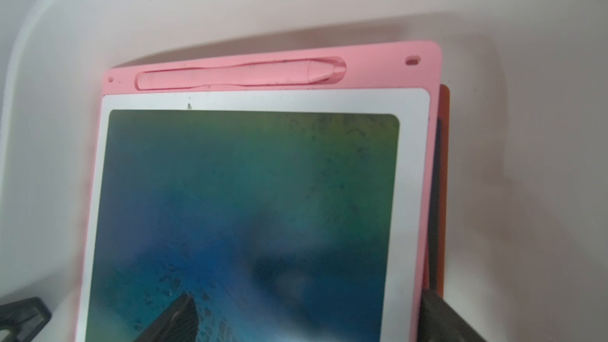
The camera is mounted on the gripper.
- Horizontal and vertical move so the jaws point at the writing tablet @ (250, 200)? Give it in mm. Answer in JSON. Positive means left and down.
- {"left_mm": 10, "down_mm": -25}
